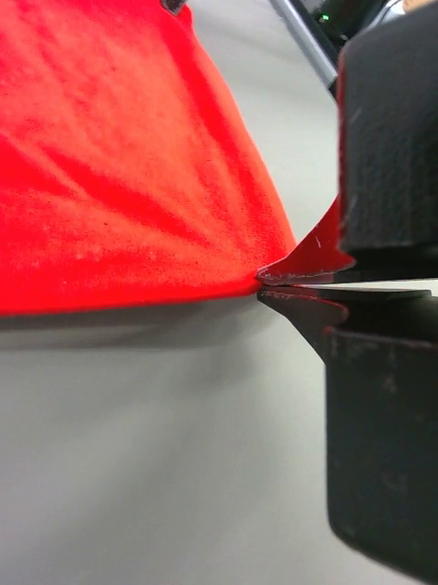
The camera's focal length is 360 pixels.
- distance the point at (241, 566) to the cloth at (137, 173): 159mm.
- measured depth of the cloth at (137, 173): 164mm.
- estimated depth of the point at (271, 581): 117mm.
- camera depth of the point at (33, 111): 153mm.
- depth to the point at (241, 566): 115mm.
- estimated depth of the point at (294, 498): 136mm.
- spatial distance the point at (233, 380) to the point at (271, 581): 67mm.
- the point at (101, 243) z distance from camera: 139mm.
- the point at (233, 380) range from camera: 146mm.
